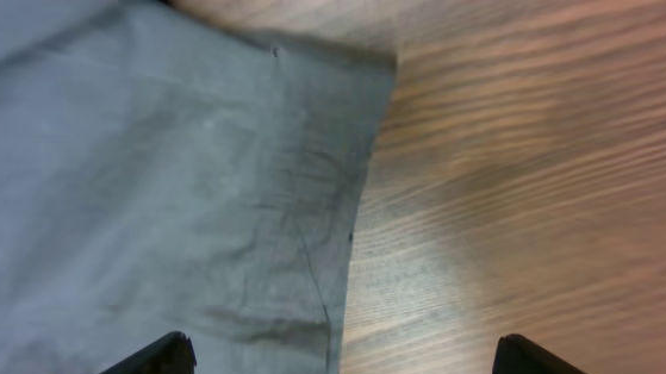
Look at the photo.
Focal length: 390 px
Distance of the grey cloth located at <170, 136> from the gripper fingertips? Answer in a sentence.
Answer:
The straight-line distance between the gripper tips and the grey cloth located at <170, 136> is 17.8 centimetres.
